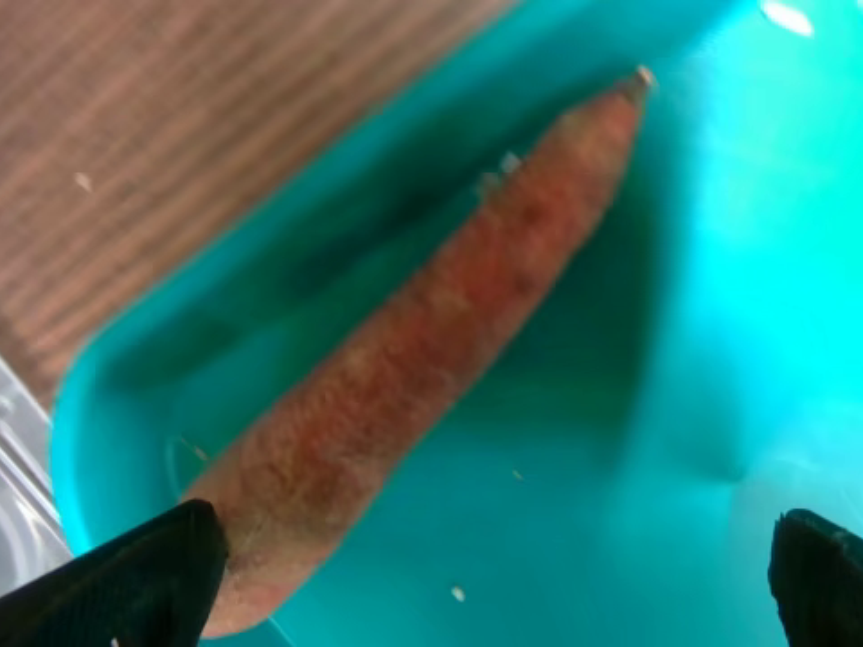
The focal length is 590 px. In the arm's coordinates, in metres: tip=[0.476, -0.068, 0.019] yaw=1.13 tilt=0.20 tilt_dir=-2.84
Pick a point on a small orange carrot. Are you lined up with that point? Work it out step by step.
Small orange carrot: at (409, 342)
Where the gripper would land: (509, 464)
Offset right in the picture ≈ -0.016 m
Offset up in the picture ≈ 0.029 m
Picture right, in the arm's axes = (cos(yaw), sin(yaw)) = (cos(1.13), sin(1.13)) = (0.427, 0.904)
Picture up, in the arm's axes = (-sin(yaw), cos(yaw)) = (-0.904, 0.427)
Move = offset right * picture right + offset up * picture up = -0.016 * (0.427, 0.904) + 0.029 * (-0.904, 0.427) = (-0.033, -0.002) m
New position = tip + move = (0.476, -0.068) + (-0.033, -0.002) = (0.443, -0.070) m
Distance to move = sqrt((-0.033)^2 + (-0.002)^2) = 0.033 m
Lined up (within 0.02 m)? 0.033 >= 0.02, so no
